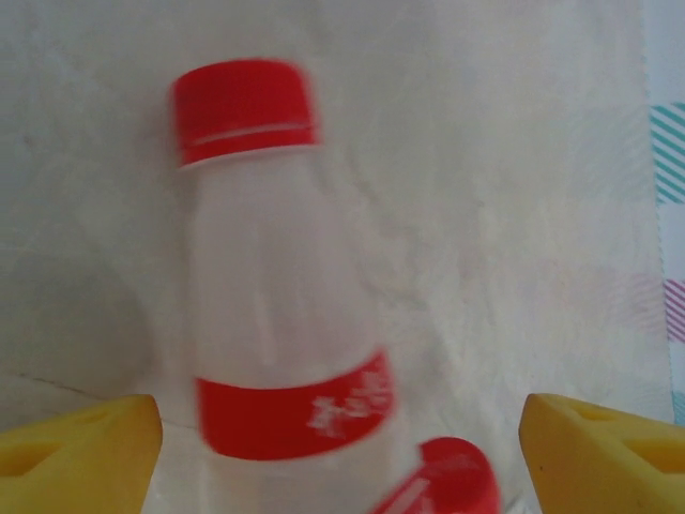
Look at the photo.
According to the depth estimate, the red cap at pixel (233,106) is 92 millimetres from the camera.
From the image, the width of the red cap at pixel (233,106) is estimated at 19 millimetres.
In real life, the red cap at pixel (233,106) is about 33 millimetres long.
